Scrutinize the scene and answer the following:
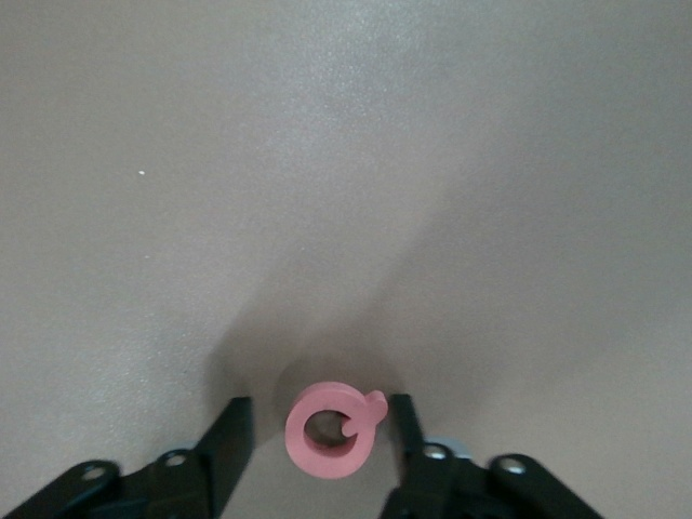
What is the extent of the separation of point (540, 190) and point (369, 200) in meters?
0.063

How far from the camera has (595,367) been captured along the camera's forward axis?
0.159 metres

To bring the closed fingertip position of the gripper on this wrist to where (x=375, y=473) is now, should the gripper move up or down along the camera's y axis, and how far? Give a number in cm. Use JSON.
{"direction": "down", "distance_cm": 2.1}

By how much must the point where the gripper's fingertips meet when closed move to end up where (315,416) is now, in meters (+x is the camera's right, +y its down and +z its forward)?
(-0.002, -0.002, -0.009)

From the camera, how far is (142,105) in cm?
14.8

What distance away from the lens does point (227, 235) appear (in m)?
0.152

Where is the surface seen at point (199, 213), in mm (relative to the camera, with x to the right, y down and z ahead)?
(-54, -17, 151)

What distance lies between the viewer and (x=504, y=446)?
15.9 cm

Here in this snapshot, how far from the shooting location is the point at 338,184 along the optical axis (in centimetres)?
15.2

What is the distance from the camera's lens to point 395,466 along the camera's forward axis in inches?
6.23

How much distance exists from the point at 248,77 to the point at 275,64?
0.42 inches

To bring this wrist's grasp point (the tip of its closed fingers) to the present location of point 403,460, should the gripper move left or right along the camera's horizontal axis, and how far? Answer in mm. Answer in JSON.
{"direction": "right", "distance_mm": 27}

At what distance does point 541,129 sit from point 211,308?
13.8 cm

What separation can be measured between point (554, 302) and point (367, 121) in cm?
9.7

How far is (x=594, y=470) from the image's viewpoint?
6.37 inches

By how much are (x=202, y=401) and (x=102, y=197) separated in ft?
0.273

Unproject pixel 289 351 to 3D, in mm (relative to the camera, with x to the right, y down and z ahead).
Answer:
(-22, 34, 155)

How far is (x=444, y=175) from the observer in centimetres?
15.3

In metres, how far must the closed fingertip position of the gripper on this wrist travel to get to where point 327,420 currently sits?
0.009

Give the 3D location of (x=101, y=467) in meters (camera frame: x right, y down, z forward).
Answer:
(-0.063, 0.052, 0.105)

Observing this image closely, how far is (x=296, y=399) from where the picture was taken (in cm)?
15.2

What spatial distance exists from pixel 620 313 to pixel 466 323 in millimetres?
59
